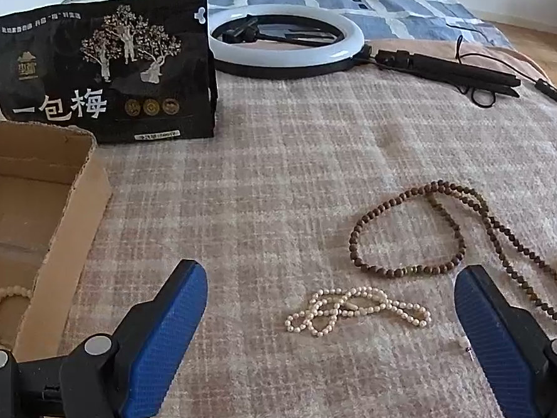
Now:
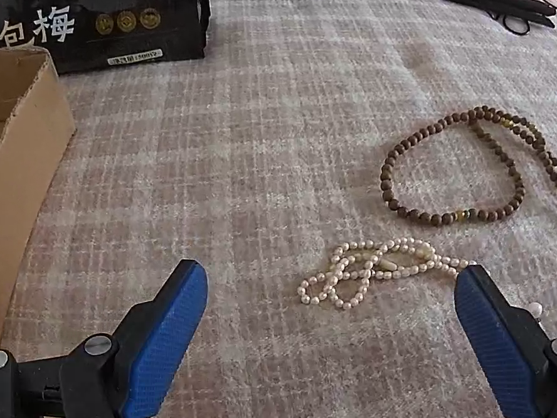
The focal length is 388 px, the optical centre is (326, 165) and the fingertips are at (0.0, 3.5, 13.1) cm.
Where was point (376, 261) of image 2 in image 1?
[342, 303]
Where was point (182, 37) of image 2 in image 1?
[196, 123]
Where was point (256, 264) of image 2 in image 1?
[256, 303]
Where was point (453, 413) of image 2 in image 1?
[397, 413]
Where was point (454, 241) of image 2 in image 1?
[403, 290]
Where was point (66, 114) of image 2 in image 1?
[105, 183]
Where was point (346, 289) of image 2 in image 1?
[320, 322]
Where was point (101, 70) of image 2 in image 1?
[127, 143]
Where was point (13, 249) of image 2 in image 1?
[69, 287]
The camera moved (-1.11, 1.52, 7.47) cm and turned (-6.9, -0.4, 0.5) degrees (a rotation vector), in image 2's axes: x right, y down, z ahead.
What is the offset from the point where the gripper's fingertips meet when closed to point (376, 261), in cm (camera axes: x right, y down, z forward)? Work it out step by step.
Match in image 1: (342, 303)
Lens distortion: small
Without the rotation = (342, 303) rotated by (6.9, 0.4, -0.5) degrees = (345, 252)
Shift in x = 345 − 376 = -31 px
Pixels from centre = 345 − 326 = 19 px
Depth = (focal length × move right − pixels from centre × move ahead) / shift = (388 × (-1.11) − 19 × 7.47) / (-31) = (-430.68 − 141.93) / (-31) = -572.61 / (-31) = 18.5 cm
Right of the camera = (x − centre x) × depth / focal length = (376 − 326) × 18.5 / 388 = 2.4 cm
Down from the camera = (y − centre y) × depth / focal length = (261 − 165) × 18.5 / 388 = 4.6 cm
From the fingertips = (right, down, depth) − fingertips = (2.4, 4.6, 18.5) − (0.0, 3.5, 13.1) = (2.4, 1.1, 5.4) cm
Is that point where the fingertips would close? no
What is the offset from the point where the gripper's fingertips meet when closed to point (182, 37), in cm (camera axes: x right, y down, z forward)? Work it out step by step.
Match in image 1: (196, 123)
Lens distortion: too large to triangulate
Depth by eye ≈ 27.0 cm
Right of the camera ≈ -11.0 cm
Down from the camera ≈ -9.7 cm
From the fingertips = (right, down, depth) − fingertips = (-11.0, -9.7, 27.0) − (0.0, 3.5, 13.1) = (-11.0, -13.2, 13.9) cm
Is that point where the fingertips would close? no
